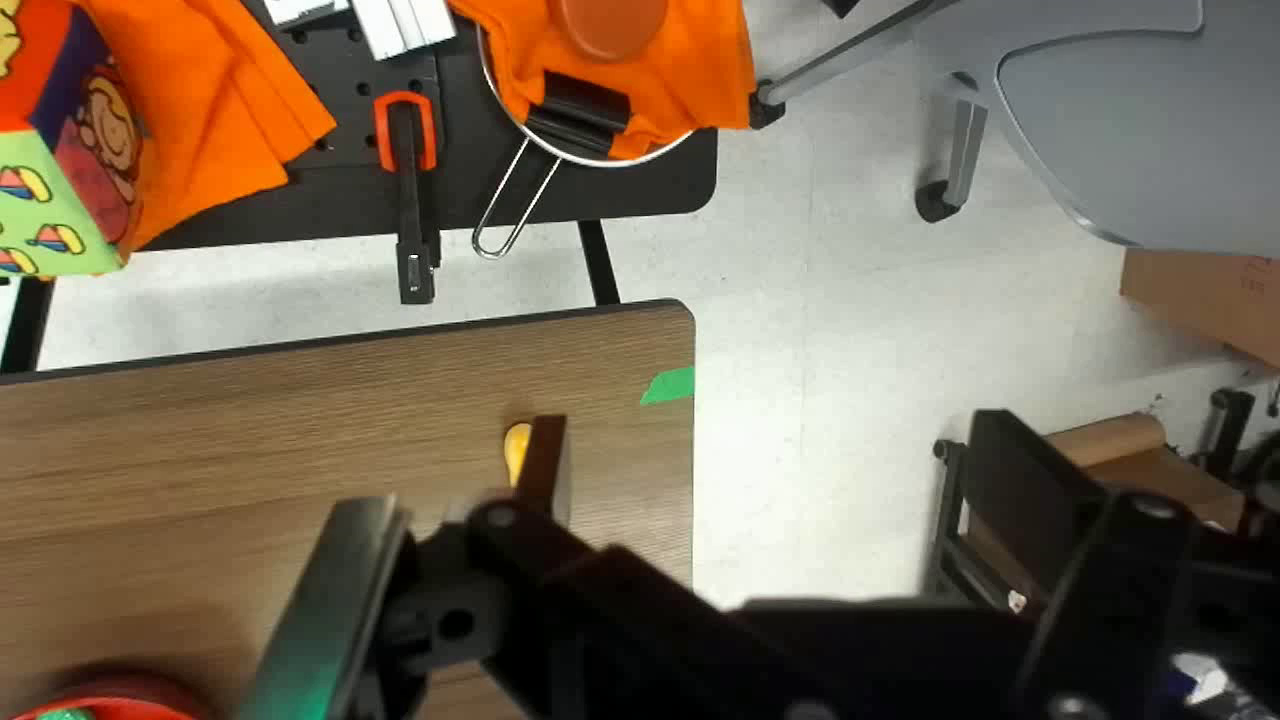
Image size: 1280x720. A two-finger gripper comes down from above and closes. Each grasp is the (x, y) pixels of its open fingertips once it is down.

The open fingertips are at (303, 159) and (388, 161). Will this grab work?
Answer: No

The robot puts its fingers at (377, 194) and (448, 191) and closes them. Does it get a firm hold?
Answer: Yes

